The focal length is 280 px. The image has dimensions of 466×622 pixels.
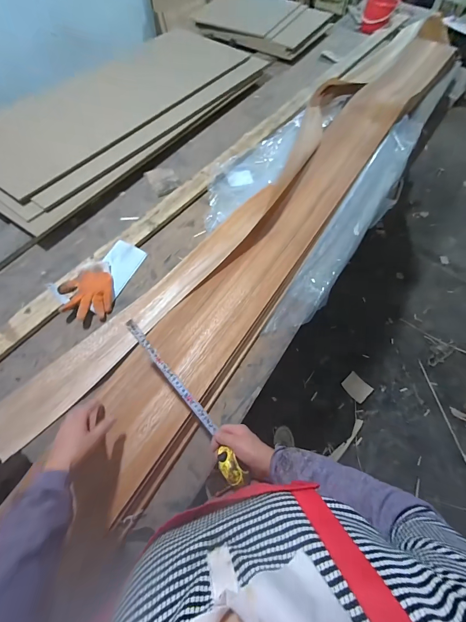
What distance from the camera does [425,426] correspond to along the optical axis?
1505 millimetres

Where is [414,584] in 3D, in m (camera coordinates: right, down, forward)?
(0.136, 0.205, 0.210)

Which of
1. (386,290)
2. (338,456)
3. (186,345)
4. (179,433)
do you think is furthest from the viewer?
(386,290)

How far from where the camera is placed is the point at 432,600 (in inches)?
7.84

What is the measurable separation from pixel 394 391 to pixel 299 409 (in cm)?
55.3

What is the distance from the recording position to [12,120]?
110.5cm

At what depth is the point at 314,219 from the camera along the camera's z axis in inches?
36.36

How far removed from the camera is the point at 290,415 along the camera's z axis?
4.913ft

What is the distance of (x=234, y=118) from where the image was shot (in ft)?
3.97

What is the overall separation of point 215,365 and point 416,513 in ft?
1.45

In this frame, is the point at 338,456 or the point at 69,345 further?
the point at 338,456

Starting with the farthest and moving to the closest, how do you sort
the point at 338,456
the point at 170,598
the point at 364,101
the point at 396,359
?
the point at 396,359
the point at 338,456
the point at 364,101
the point at 170,598

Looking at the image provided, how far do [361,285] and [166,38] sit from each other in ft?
5.81

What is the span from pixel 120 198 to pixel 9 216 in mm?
339

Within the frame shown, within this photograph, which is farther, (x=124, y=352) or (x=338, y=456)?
(x=338, y=456)

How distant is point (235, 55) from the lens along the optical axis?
148.6cm

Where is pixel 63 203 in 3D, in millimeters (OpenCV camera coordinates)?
(-544, -343, 897)

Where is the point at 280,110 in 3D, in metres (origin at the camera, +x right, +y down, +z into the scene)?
(0.216, -0.912, 1.274)

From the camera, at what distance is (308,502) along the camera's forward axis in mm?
280

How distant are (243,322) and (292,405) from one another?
3.190 feet

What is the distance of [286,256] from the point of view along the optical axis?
82.5 cm

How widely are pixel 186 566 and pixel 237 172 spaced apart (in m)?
1.11

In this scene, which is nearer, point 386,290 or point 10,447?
point 10,447
